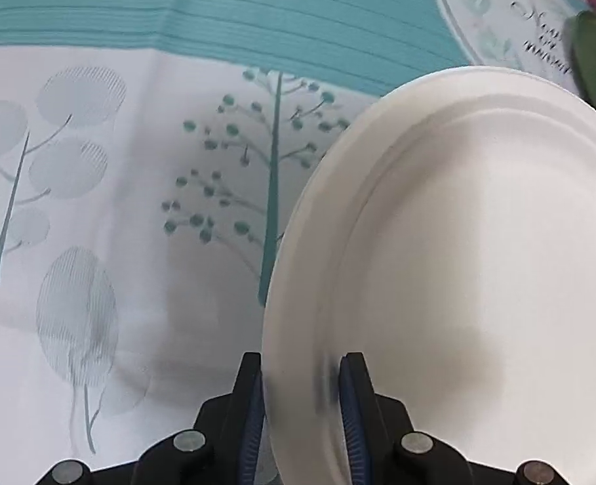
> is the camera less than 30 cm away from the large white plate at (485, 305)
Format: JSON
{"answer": true}
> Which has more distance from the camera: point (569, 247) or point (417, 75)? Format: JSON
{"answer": "point (417, 75)"}
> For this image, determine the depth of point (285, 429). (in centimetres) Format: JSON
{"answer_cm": 11.0}
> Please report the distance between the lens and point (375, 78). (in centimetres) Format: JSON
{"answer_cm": 19.0}
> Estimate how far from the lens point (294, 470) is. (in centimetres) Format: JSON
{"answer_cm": 10.7}
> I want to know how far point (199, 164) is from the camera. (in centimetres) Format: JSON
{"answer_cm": 16.1}
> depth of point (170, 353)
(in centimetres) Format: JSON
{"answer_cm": 14.5}
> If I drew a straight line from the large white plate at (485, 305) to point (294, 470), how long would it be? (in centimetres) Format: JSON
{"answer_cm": 9.3}
